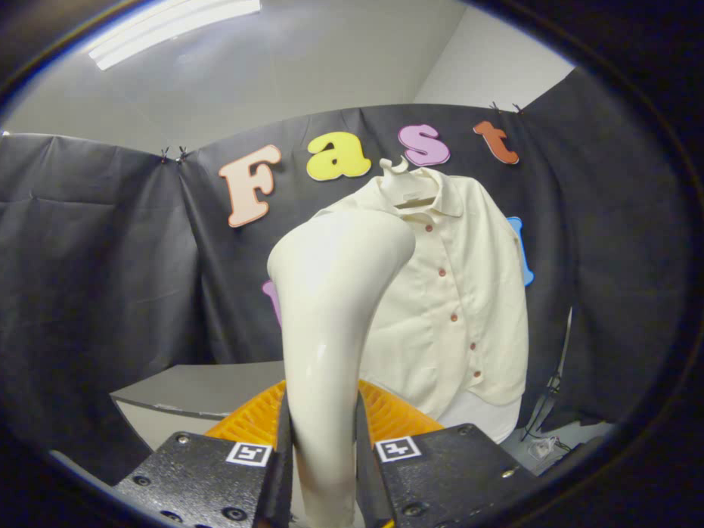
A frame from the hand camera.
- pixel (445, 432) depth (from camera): 0.064 m
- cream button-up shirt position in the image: (462, 296)
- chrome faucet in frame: 0
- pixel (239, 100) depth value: 1.261 m
